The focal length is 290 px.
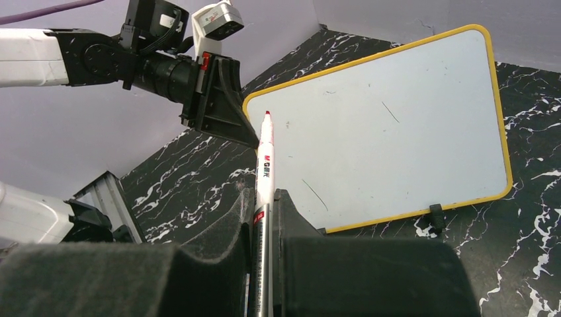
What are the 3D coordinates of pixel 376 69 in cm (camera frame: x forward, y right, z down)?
(34.1, 11.4, -11.1)

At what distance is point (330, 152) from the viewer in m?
0.373

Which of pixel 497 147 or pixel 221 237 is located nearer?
pixel 221 237

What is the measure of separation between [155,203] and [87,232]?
0.186m

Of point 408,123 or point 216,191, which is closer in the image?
point 408,123

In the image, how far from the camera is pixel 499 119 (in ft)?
1.088

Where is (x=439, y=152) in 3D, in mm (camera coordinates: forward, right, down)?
(350, 195, -11)

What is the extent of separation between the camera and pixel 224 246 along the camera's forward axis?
74 mm

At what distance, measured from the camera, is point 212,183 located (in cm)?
57.0

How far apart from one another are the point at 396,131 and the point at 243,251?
1.077 feet

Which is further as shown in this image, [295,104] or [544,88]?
[544,88]

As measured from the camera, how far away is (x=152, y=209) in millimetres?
577

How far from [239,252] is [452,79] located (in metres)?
0.355

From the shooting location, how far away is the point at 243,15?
741mm

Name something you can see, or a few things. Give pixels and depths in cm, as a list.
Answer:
- white marker (264, 173): 15.0 cm
- board (391, 126): 35.4 cm

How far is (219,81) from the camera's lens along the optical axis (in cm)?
36.0

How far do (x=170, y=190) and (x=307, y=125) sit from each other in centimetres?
36.6

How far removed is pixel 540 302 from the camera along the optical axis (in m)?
0.295
